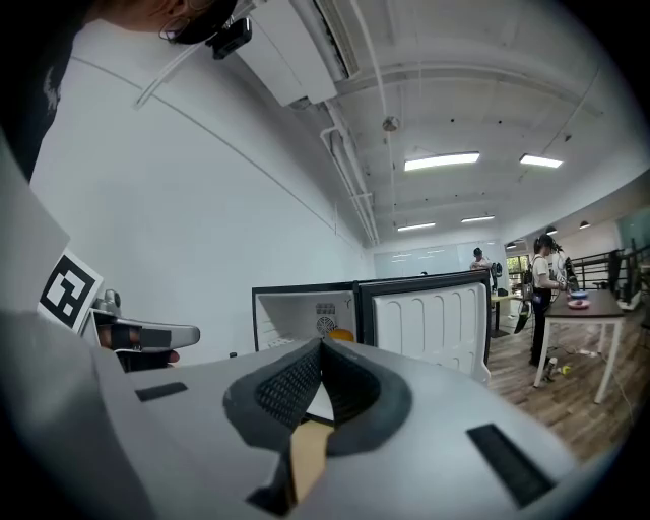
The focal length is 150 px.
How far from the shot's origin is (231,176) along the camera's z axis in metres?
0.748

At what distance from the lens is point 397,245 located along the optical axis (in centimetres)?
444.4

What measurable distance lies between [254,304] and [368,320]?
1.330ft

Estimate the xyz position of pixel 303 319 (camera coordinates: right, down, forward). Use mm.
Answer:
(-100, 263, 645)

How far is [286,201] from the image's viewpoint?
1.266 meters

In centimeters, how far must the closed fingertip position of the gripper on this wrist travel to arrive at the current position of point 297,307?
59.8

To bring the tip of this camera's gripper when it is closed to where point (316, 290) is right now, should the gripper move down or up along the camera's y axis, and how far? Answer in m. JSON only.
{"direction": "down", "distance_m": 0.031}

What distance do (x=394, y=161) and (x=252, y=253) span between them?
9.422ft

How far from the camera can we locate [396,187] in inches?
123.44

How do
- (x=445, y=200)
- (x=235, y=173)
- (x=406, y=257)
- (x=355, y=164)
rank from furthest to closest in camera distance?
(x=406, y=257) > (x=445, y=200) > (x=355, y=164) > (x=235, y=173)

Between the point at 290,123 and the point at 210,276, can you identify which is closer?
the point at 210,276

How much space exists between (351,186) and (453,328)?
87.85 inches

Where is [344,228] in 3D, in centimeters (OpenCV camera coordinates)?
(36.4, -61.7, 291.7)

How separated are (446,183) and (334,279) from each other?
11.125ft

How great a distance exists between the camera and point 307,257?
1486 millimetres

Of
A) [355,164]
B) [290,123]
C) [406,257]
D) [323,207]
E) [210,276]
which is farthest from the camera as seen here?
[406,257]

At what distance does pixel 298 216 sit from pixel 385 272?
3.769 metres

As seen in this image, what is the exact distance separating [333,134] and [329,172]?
961 mm

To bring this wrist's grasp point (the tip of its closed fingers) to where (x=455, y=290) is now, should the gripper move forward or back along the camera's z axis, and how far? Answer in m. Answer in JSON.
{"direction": "forward", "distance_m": 0.202}

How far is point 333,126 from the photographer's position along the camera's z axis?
1.254 meters

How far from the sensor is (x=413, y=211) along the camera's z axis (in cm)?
393.3

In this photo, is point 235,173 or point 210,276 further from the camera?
point 235,173

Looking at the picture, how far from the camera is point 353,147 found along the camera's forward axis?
66.57 inches

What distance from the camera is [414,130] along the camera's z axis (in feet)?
5.558

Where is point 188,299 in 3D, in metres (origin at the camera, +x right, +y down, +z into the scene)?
(-0.576, 0.165, 0.503)

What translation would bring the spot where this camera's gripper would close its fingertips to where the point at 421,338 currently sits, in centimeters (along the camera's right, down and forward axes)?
(23.0, 13.0, 19.2)
